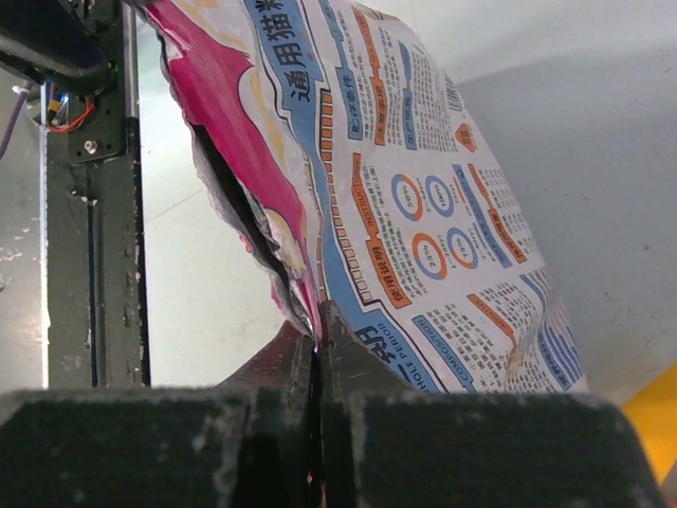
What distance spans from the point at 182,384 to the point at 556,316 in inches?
13.51

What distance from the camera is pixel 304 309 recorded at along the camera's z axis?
115mm

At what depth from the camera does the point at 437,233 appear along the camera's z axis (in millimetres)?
215

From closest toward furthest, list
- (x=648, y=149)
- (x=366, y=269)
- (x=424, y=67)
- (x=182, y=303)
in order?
(x=366, y=269), (x=424, y=67), (x=648, y=149), (x=182, y=303)

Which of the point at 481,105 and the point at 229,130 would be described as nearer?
the point at 229,130

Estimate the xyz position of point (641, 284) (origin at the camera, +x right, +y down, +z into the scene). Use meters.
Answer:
(0.236, 0.024, 0.364)

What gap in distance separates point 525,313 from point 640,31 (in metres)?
0.30

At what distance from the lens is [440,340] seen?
175 millimetres

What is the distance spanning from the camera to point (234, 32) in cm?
14.6

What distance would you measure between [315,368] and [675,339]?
372 mm

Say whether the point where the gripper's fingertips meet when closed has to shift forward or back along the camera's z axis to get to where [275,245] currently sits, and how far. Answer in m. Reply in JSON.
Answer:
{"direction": "back", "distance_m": 0.033}

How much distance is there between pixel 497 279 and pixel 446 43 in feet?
0.90

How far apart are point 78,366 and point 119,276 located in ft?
0.34

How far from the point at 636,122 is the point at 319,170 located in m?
0.33

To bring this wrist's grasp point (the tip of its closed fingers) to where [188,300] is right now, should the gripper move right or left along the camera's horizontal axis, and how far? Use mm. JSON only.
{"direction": "left", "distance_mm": 144}

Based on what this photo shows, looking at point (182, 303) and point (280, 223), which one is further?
point (182, 303)

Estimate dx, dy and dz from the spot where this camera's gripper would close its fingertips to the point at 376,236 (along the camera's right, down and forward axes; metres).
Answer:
(0.022, -0.025, 0.028)

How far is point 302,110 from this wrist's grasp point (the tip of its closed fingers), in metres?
0.07

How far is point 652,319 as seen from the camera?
14.16 inches

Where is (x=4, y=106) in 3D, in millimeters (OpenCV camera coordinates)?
(-407, -180, 532)

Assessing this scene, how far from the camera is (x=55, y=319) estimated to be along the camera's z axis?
482mm

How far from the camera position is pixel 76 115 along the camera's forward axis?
49.7 centimetres

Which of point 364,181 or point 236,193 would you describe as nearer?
point 236,193

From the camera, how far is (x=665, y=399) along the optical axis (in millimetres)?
311

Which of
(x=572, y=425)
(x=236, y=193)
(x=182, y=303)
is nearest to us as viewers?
(x=572, y=425)

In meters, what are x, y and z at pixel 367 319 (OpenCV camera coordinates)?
(0.009, 0.022, 0.151)

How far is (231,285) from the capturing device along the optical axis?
1.455 ft
